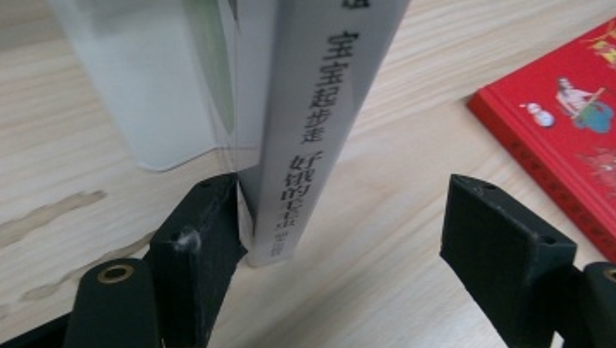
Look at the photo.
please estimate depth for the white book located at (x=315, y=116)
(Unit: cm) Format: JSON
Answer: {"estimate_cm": 5.7}
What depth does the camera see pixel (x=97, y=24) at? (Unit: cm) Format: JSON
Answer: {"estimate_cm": 16.5}
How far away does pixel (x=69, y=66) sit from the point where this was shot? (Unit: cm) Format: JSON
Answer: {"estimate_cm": 15.3}
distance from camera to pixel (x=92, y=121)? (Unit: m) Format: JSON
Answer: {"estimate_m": 0.143}
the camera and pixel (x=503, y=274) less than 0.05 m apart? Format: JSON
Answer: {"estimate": false}
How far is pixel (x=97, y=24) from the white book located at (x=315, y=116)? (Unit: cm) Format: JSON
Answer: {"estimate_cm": 15.4}
